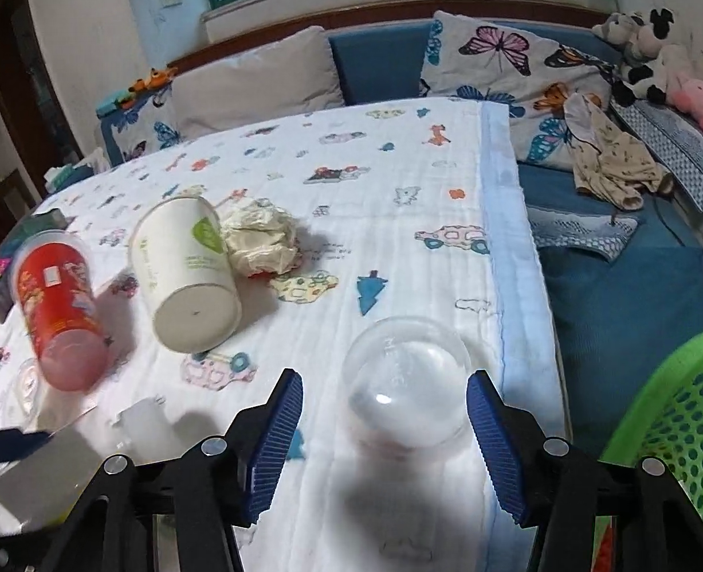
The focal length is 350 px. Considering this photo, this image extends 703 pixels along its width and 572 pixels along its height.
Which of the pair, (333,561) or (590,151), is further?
(590,151)

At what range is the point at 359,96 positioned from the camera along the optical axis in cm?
105.5

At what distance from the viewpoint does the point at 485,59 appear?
0.81 m

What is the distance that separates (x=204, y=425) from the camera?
0.17 m

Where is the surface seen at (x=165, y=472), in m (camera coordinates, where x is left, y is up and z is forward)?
(0.047, -0.045, 0.069)

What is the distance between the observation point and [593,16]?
0.84 m

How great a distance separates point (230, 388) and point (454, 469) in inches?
4.77

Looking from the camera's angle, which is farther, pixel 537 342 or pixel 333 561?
pixel 537 342

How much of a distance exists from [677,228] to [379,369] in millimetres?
839

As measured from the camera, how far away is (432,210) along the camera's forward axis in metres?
0.25

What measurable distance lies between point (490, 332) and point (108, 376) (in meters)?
0.25

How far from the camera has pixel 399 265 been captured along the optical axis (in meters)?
0.21

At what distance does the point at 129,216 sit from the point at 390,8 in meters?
1.28

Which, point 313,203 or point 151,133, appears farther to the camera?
point 151,133

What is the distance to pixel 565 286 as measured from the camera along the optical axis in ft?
1.71

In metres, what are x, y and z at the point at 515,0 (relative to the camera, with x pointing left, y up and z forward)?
(-0.601, 1.111, 0.918)

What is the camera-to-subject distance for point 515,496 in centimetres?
6.4
